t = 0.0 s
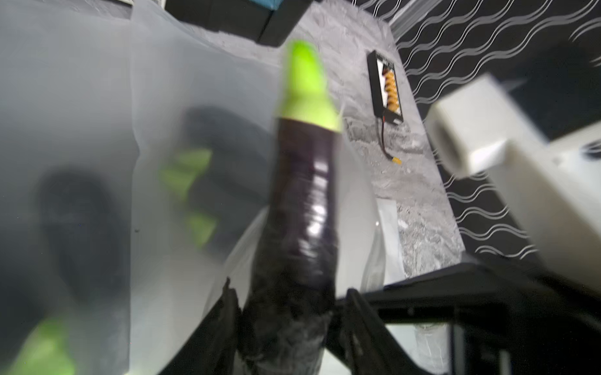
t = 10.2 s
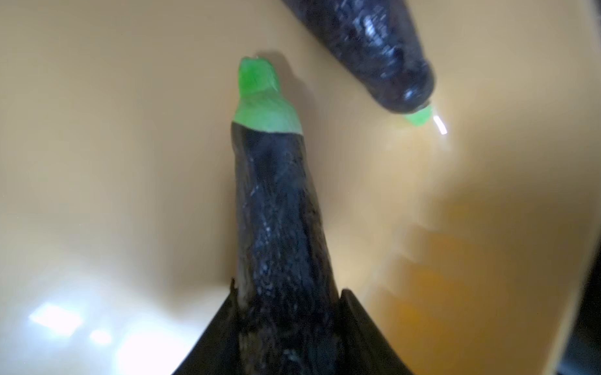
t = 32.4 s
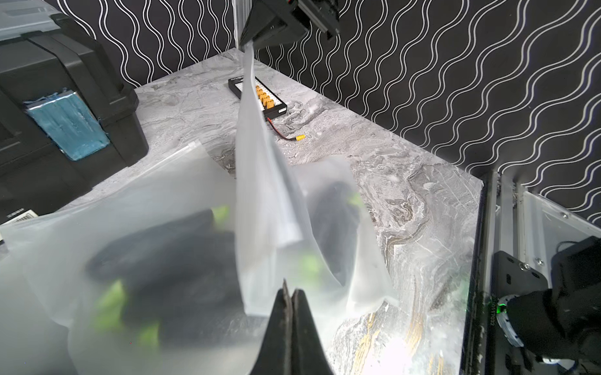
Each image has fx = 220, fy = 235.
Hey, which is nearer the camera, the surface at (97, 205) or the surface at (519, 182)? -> surface at (97, 205)
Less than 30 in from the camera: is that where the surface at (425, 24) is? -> yes
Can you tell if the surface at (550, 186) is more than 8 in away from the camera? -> yes
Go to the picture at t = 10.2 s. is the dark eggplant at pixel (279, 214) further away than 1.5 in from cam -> yes
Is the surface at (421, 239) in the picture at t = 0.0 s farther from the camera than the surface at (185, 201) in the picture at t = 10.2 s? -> yes
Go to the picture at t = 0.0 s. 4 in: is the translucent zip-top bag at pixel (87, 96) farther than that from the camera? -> yes
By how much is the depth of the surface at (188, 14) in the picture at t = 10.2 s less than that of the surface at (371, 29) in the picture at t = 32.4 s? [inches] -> 14.4
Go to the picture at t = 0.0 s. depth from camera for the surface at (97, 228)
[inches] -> 6.2
